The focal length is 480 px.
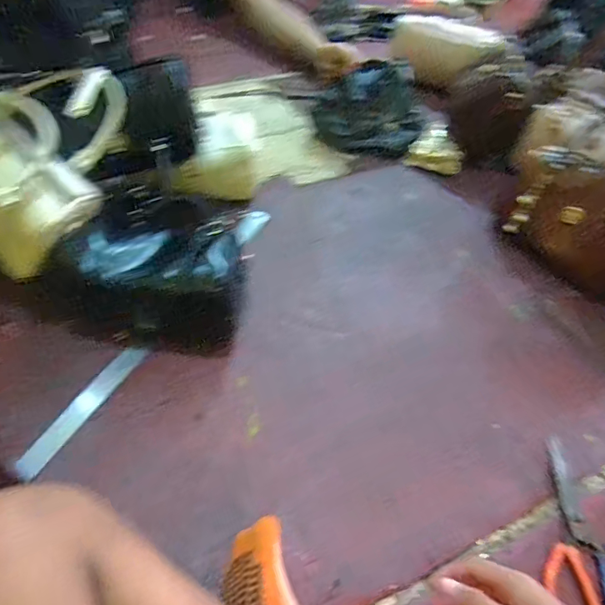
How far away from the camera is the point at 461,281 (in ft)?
2.60

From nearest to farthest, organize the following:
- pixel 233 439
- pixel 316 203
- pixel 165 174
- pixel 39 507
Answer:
pixel 39 507
pixel 233 439
pixel 165 174
pixel 316 203

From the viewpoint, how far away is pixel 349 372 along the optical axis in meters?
0.67

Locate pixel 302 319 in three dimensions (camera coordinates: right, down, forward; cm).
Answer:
(0.1, 2.6, 73.4)

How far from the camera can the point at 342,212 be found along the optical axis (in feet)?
2.83

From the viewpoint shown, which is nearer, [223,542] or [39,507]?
[39,507]

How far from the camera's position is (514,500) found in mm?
568

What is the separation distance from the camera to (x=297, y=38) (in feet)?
4.06

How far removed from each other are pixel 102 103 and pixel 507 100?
72.2 centimetres

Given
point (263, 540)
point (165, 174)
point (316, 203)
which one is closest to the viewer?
point (263, 540)

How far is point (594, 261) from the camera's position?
749 millimetres

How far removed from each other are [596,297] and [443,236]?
0.26 metres

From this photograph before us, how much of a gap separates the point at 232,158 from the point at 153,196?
144mm

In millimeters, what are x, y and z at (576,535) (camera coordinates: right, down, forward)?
(304, 259, 533)

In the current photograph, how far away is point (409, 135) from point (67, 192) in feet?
2.21

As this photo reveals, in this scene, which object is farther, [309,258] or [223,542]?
[309,258]

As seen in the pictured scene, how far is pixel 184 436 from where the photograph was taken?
569 millimetres

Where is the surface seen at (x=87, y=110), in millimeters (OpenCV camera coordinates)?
(-271, -242, 606)

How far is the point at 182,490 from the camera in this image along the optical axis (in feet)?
1.77

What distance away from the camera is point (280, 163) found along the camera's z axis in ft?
3.14

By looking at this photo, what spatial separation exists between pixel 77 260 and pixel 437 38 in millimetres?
1008

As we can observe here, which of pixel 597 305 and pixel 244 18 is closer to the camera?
pixel 597 305

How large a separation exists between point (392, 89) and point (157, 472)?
808 mm
